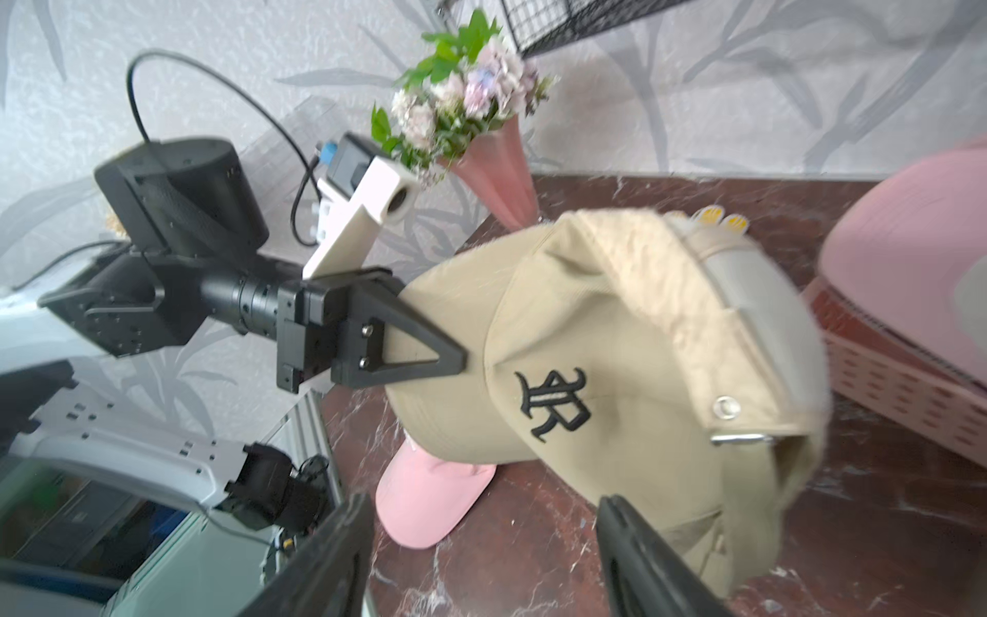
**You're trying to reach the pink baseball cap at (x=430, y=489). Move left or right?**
Left.

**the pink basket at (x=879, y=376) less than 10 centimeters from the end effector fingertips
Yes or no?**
No.

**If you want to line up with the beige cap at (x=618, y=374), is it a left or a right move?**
Right.

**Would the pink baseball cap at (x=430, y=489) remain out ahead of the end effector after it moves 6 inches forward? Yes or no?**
Yes.

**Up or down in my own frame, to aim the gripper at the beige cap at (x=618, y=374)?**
Down.

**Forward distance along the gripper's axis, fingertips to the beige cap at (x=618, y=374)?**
0.092 meters.

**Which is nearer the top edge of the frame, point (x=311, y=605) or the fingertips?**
The fingertips.

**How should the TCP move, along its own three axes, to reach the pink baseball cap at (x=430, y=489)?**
Left 0.066 meters / down 0.284 meters / forward 0.225 meters.

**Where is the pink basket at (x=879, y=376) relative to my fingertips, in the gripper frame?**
Right 0.276 meters / down 0.058 meters / forward 0.137 meters.

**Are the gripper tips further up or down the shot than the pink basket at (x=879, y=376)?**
Down.

